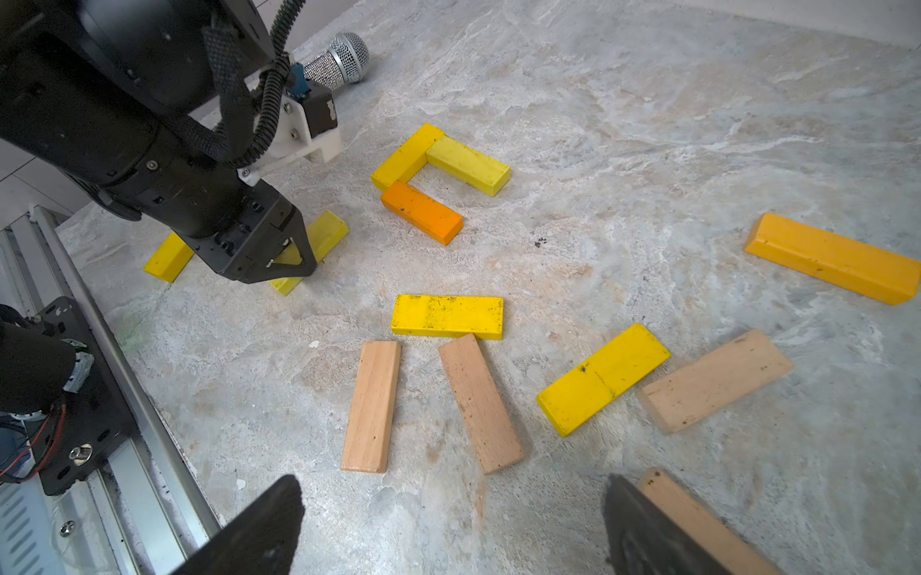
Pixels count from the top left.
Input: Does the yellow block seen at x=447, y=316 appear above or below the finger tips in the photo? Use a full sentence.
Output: In the photo, the yellow block seen at x=447, y=316 is above the finger tips.
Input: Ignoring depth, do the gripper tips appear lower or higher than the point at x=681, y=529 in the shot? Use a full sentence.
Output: In the shot, the gripper tips appear higher than the point at x=681, y=529.
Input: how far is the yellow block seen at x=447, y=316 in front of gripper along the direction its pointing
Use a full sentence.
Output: Looking down the gripper's axis, the fingertips are behind the yellow block seen at x=447, y=316 by 0.168 m.
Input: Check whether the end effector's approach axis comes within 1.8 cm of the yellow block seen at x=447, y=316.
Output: No.
